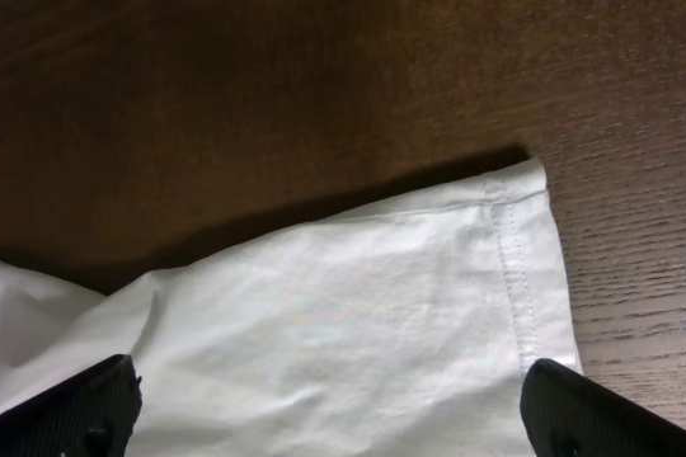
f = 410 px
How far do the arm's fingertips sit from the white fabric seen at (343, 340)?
3.5 inches.

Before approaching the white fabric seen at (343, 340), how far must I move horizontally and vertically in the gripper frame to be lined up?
Right: 0.2 inches, down: 2.0 inches.

